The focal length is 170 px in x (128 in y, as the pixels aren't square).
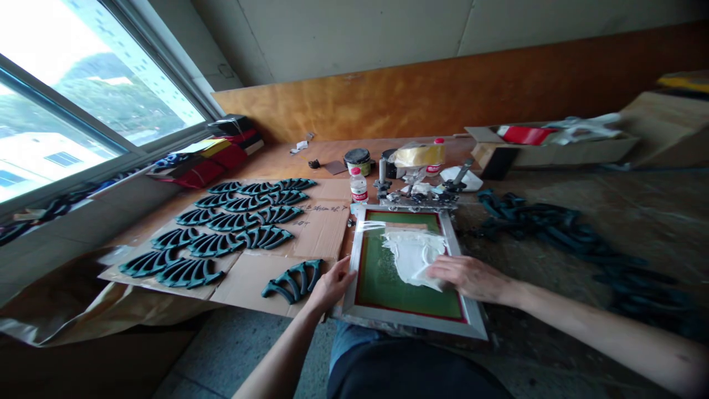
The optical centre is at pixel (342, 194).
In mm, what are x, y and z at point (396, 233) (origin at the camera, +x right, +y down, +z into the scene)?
(152, 144, 475)

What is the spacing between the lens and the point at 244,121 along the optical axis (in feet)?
4.13

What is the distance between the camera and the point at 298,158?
118.0cm

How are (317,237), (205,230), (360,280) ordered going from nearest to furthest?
(360,280), (317,237), (205,230)

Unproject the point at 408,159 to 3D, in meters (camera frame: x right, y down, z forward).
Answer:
(0.150, -0.103, 0.383)

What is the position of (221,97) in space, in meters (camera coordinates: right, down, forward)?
(-0.855, -0.899, 1.189)

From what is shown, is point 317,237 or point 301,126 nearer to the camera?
point 317,237

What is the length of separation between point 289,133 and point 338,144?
41.8 centimetres

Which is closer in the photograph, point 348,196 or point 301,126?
point 348,196

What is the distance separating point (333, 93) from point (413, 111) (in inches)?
19.95

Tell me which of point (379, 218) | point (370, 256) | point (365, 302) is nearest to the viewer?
point (365, 302)

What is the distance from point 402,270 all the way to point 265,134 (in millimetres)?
1553

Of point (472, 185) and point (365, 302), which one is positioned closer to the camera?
point (365, 302)

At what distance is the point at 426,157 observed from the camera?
14.26 inches

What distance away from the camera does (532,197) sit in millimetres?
649

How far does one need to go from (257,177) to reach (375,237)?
0.89 metres

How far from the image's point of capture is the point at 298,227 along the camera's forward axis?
0.66 metres

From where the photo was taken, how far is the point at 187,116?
1.51 metres

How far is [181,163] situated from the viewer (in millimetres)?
934

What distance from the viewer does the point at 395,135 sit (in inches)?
48.04

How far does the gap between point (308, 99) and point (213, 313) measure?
1977mm

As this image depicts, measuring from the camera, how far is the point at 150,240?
72.6cm

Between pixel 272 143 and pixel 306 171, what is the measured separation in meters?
0.71
